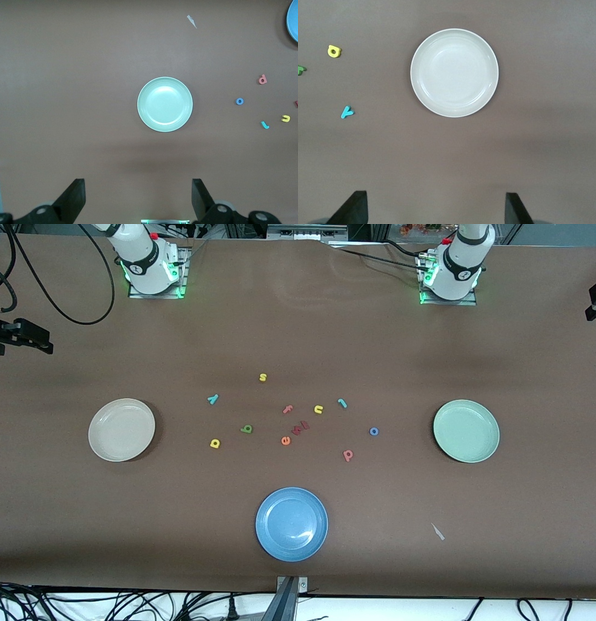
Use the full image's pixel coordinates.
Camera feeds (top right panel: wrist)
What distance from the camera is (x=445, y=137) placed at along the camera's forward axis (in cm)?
59.1

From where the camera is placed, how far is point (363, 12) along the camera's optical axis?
0.521 meters

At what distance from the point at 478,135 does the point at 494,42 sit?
0.738 ft

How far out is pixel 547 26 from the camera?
51.3 cm

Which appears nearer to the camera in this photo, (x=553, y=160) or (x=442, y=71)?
(x=442, y=71)

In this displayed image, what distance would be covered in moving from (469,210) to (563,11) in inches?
21.61

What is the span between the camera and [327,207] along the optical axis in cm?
65.9

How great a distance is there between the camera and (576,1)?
497mm

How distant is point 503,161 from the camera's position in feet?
1.973

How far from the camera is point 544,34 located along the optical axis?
0.517 m

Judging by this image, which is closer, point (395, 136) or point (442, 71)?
point (442, 71)

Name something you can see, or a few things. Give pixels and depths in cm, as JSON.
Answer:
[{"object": "beige plate", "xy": [454, 73], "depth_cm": 54.3}]

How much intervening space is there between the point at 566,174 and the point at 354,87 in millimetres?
581

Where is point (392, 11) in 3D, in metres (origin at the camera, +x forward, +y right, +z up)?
(0.518, -0.121, 0.222)

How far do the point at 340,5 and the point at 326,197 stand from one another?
499mm

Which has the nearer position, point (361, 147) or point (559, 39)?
point (559, 39)

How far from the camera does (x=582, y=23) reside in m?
0.508

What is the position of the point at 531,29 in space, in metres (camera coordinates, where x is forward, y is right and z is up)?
(0.516, 0.189, 0.183)
